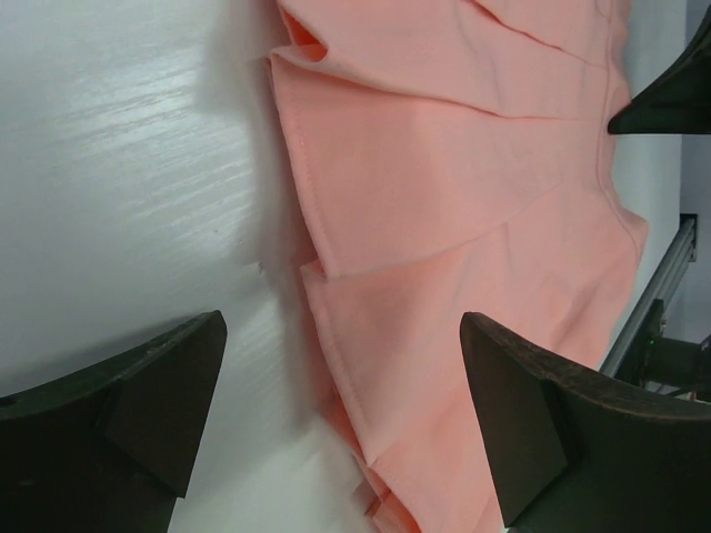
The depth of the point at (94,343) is 0.123 m.
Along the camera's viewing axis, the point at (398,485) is 0.199 m out.
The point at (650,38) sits 0.456 m from the camera.
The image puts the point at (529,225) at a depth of 0.288 m.
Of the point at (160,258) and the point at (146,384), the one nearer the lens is the point at (146,384).
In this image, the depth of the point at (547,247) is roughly 0.315 m.
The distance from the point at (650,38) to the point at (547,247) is 0.319 m.
